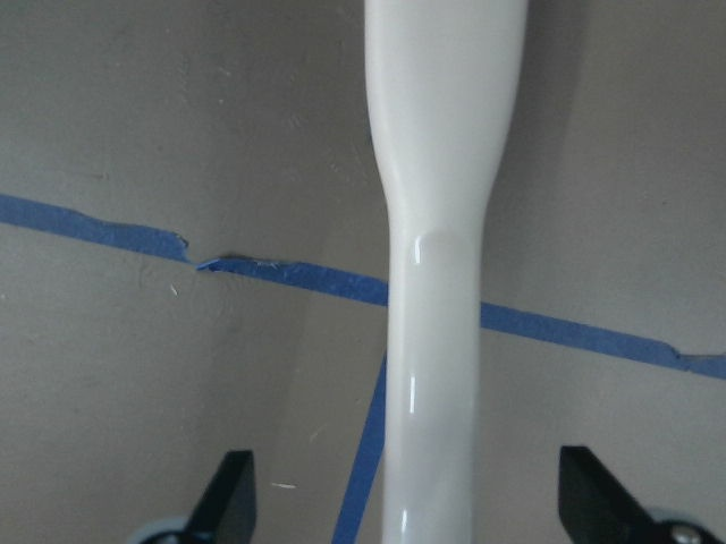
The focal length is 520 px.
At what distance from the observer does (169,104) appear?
0.17m

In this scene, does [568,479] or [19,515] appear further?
[19,515]

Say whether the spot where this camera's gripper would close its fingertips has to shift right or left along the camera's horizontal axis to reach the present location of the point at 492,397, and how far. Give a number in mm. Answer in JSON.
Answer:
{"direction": "right", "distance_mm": 38}

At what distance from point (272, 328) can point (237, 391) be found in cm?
3.0

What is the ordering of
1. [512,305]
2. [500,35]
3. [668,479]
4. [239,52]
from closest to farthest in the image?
[500,35]
[239,52]
[512,305]
[668,479]

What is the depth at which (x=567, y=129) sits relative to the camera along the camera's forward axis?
18.1cm

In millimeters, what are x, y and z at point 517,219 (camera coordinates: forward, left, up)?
(189, -53, 18)

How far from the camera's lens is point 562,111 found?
0.18m

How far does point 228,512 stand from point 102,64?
14.3cm

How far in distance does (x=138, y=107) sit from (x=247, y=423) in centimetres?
12.3

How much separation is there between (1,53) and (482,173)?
0.518 feet

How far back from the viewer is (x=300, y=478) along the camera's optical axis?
215 millimetres

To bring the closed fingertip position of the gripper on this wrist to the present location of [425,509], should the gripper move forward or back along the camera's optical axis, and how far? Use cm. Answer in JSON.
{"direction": "back", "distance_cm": 3.3}

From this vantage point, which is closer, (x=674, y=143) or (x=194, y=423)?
(x=674, y=143)

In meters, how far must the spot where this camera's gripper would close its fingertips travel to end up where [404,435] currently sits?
0.04

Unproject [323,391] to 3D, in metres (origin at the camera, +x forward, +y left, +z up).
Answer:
(0.204, 0.018, -0.048)

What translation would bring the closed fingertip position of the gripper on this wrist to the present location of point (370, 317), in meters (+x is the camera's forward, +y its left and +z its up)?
(0.037, 0.011, 0.041)

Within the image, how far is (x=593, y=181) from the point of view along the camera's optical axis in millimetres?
186

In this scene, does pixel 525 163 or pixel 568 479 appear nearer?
pixel 568 479

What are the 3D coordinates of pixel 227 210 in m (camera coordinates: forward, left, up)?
(0.184, 0.050, 0.020)

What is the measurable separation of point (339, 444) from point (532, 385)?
0.08m

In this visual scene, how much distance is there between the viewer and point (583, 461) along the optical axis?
13.5 centimetres

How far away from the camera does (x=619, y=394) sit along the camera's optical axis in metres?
0.21

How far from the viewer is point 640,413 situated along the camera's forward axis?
21.4 centimetres

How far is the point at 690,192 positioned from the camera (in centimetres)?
18.9

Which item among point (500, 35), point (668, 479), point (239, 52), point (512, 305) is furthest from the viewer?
point (668, 479)

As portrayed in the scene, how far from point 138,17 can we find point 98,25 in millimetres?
13
